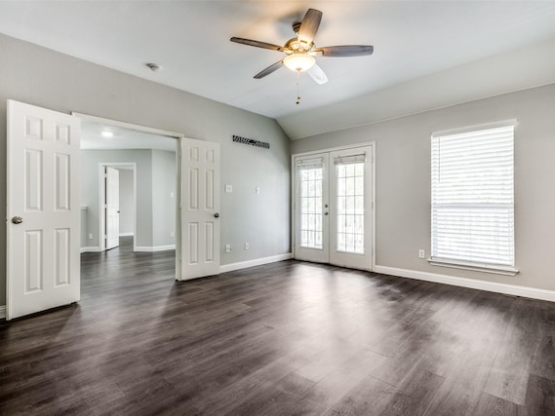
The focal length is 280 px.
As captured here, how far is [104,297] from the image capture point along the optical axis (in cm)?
351

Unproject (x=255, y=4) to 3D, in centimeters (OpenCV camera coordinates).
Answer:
(-20, -178, 246)

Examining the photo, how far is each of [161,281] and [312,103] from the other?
385 cm

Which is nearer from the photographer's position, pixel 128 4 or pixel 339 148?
pixel 128 4

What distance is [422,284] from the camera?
4.15m

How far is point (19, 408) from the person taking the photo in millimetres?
1544

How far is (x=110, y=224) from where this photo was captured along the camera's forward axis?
25.4ft

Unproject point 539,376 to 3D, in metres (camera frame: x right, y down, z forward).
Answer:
(1.74, 1.12, 1.91)

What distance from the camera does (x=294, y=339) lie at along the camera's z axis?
2.42 metres

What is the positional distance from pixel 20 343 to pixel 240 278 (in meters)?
2.68

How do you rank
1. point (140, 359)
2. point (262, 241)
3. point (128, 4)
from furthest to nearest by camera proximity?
1. point (262, 241)
2. point (128, 4)
3. point (140, 359)

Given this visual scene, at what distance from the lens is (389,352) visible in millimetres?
2213

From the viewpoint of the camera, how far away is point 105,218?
7.48 m

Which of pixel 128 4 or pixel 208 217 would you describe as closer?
pixel 128 4

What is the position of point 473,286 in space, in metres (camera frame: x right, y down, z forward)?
(2.70, 1.09, 3.96)

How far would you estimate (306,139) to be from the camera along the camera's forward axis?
19.5 ft

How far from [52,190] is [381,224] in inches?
184

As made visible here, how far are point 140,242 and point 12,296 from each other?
4827 mm

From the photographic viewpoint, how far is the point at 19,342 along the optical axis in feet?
7.63

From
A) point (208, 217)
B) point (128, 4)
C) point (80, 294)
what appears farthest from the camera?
point (208, 217)

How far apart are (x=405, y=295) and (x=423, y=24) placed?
3025mm

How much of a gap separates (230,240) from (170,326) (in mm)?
2453

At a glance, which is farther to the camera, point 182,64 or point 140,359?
point 182,64
